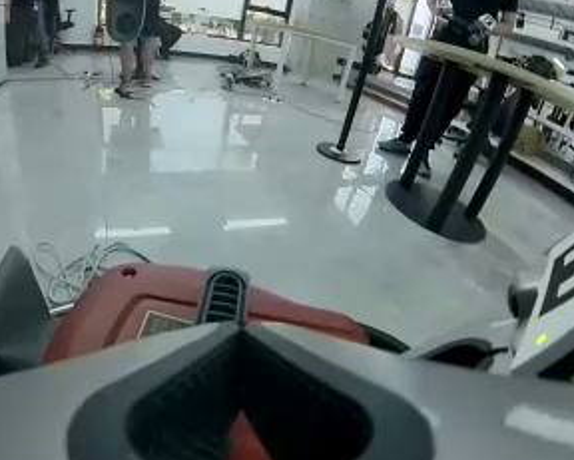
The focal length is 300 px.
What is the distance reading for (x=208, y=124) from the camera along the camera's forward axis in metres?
1.78

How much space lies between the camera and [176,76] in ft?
9.38

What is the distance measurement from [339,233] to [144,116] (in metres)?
1.42

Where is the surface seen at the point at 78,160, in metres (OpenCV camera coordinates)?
(-0.894, -0.282, 1.082)

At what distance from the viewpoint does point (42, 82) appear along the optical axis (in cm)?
184.2

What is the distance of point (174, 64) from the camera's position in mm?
3458

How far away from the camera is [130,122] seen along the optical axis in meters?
1.53

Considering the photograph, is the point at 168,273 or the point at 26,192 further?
the point at 26,192

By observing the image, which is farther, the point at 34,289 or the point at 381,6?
the point at 381,6

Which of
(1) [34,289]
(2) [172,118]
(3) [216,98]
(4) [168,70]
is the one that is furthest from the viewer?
(4) [168,70]

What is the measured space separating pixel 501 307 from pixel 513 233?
76.8 cm

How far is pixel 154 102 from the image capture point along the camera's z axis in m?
1.94

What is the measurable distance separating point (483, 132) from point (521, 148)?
96.32 inches

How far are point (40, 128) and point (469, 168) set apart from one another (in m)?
2.08

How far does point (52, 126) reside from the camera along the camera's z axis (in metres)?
1.27

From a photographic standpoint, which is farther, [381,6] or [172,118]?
[172,118]

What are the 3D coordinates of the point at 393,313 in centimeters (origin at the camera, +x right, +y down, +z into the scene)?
(30.7, 24.4, 86.3)

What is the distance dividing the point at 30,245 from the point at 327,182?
125.7cm

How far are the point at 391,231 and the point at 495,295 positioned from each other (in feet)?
1.52

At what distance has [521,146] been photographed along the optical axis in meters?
2.74

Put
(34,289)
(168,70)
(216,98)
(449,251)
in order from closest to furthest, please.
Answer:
(34,289), (449,251), (216,98), (168,70)

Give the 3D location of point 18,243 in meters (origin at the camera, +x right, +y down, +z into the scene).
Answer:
(-0.748, 0.066, 0.659)

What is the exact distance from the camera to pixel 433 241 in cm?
125.3
